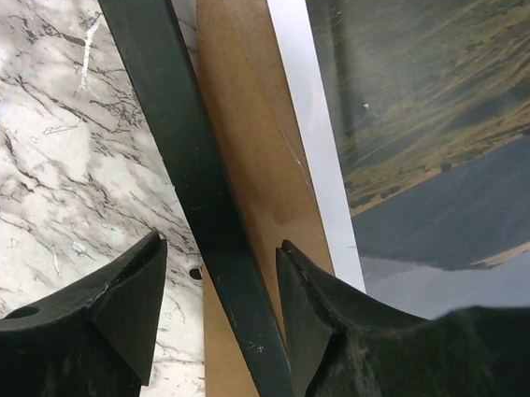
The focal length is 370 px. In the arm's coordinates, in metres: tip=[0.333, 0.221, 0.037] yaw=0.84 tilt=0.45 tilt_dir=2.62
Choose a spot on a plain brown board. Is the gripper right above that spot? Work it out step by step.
Plain brown board: at (275, 199)
Spot straight below the gripper: (219, 247)
Offset right in the image ≈ 0.022 m
Offset up in the image ≈ 0.016 m
Image right, in the arm's axes = (cos(yaw), sin(yaw)) = (cos(0.84), sin(0.84)) = (0.667, 0.745)
Image up, in the arm's axes = (-sin(yaw), cos(yaw)) = (-0.745, 0.667)
Move = offset right * image right + offset up * image up = 0.022 * (0.667, 0.745) + 0.016 * (-0.745, 0.667) = (0.003, 0.027) m
Target = tip + move = (0.333, 0.221) + (0.003, 0.027) = (0.336, 0.248) m
Distance to move = sqrt(0.003^2 + 0.027^2) = 0.027 m
Lined up (within 0.02 m)? 0.027 >= 0.02, so no
